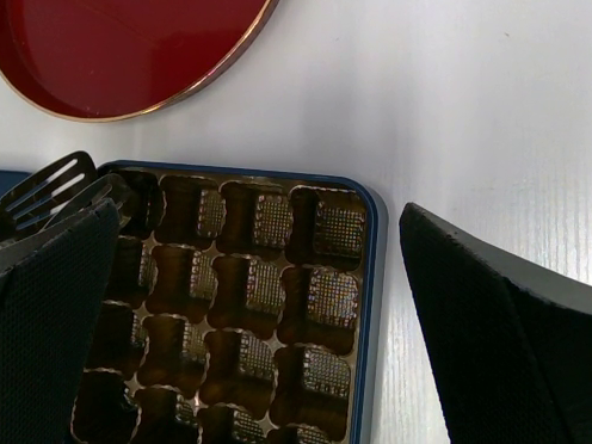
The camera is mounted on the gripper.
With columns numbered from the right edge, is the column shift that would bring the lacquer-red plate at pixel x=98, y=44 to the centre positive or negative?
negative
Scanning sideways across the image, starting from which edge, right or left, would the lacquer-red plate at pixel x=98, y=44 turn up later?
right
